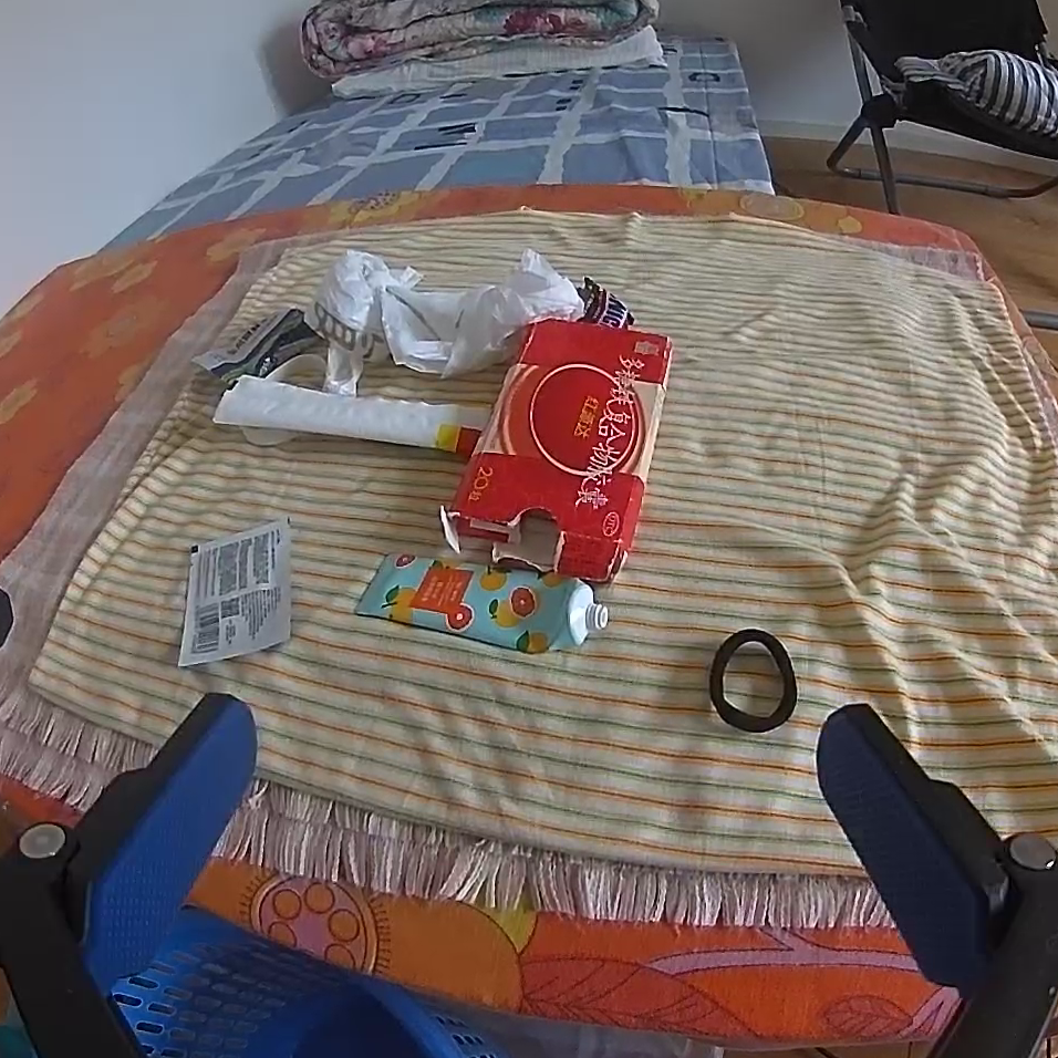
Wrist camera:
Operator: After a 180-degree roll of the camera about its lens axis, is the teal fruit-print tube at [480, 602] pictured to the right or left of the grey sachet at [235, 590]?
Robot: left
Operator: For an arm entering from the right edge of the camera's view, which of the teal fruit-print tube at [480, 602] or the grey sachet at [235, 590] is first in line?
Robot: the teal fruit-print tube
